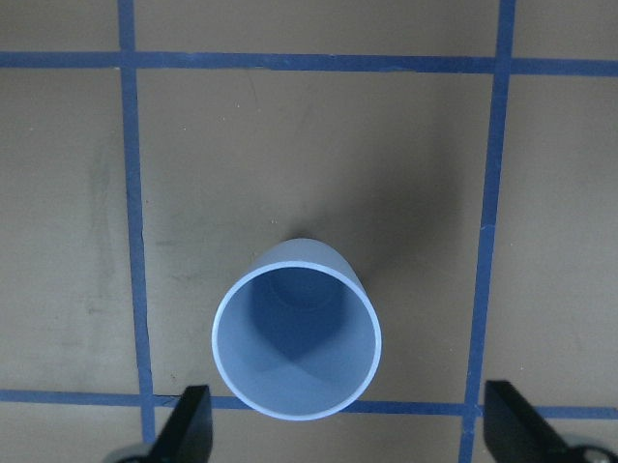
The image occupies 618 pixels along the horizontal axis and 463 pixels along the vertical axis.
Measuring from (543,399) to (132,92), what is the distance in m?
0.354

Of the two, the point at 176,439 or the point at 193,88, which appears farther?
the point at 193,88

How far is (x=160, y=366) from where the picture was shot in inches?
12.82

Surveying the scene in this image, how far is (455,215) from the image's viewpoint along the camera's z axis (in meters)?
0.296

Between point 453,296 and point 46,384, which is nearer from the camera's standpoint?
point 453,296

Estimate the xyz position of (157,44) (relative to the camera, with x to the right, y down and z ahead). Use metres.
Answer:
(-0.095, -0.117, 0.280)

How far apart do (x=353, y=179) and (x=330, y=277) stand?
0.069 metres

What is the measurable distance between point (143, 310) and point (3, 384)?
0.124 m

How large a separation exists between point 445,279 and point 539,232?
0.227 feet

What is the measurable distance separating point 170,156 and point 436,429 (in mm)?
271

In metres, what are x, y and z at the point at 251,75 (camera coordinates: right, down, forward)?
(-0.036, -0.098, 0.282)

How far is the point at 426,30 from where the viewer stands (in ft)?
0.894

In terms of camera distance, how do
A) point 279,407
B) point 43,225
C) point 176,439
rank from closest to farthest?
point 176,439 → point 279,407 → point 43,225

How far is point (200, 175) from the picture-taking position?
0.971 ft

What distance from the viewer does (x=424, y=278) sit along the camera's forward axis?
30.6cm

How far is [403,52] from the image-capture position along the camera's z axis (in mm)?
276

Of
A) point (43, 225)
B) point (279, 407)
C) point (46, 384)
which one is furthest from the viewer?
point (46, 384)

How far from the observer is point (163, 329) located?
1.048 ft

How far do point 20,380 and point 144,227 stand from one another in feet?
0.503

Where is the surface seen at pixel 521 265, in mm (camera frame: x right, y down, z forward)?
(144, 23, 301)

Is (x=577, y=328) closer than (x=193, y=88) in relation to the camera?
No

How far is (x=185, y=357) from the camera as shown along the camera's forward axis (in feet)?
1.061

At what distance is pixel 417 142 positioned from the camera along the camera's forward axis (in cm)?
28.7
